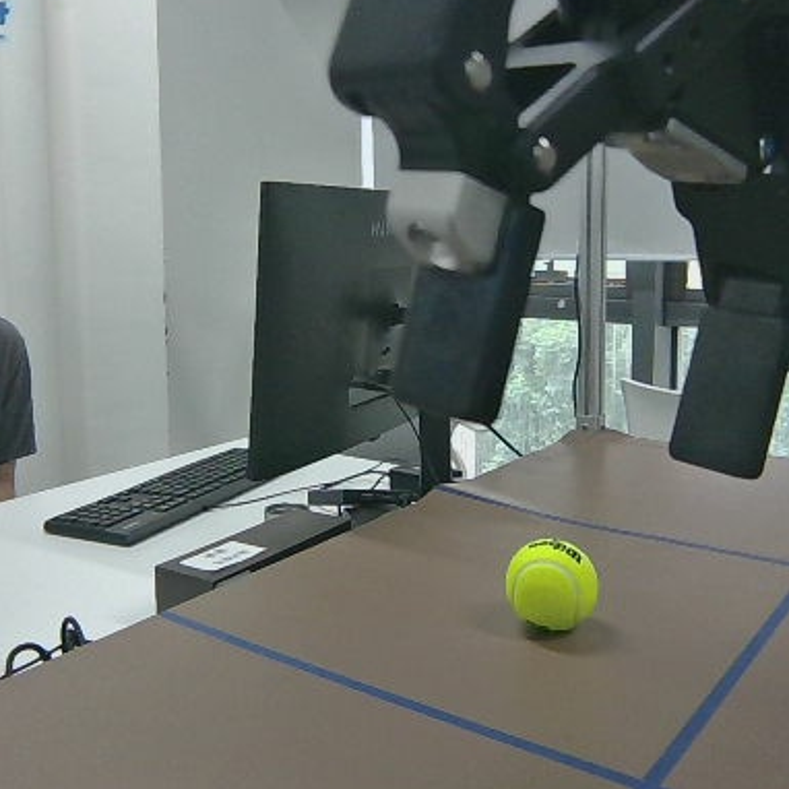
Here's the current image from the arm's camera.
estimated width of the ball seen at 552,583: 67 mm
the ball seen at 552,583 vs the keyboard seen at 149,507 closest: the ball
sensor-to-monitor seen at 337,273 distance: 1108 mm
